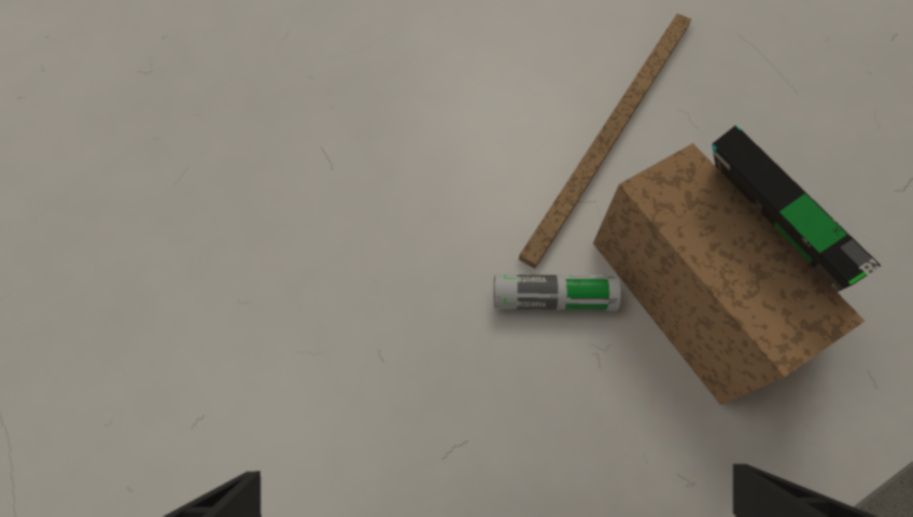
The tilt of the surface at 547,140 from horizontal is 0°.
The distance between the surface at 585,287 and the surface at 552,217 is 4 centimetres.
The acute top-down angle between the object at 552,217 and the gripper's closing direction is 57°.
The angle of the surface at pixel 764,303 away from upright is 90°.
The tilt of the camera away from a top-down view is 25°.
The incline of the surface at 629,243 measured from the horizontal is 90°.
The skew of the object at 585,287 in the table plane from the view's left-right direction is 1°.
